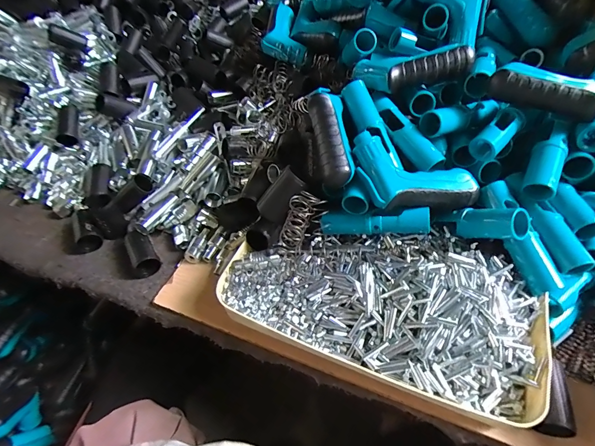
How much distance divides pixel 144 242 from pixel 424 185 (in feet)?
1.17

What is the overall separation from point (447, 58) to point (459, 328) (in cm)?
29.4

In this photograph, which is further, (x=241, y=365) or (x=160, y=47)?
(x=241, y=365)

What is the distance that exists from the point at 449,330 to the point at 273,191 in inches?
8.99

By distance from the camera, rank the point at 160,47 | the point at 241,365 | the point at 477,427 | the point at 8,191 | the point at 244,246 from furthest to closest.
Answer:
the point at 241,365, the point at 160,47, the point at 8,191, the point at 244,246, the point at 477,427

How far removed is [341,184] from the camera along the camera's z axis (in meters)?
0.36

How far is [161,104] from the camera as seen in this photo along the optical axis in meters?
0.61

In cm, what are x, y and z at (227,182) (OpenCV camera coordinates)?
(-10.4, -6.0, 49.2)

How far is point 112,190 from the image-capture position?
1.692ft

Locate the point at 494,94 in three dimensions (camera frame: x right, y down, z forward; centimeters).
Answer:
(21.6, -14.1, 36.5)

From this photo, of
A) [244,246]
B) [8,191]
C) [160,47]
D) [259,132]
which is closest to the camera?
[244,246]

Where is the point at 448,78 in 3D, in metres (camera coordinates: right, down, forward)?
(0.177, -0.169, 0.389)

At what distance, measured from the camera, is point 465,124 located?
393mm

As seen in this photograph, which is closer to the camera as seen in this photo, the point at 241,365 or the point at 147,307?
the point at 147,307

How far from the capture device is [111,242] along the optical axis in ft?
1.61

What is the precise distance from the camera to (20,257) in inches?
19.63

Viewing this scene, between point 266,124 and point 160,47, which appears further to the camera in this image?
point 160,47

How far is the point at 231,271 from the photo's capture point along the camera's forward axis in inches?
14.93

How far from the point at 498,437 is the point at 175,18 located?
2.780 feet

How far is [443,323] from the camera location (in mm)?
300

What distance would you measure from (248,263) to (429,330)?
19.9 centimetres

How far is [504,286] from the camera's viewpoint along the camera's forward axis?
1.086 ft

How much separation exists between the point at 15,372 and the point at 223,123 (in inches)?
24.59
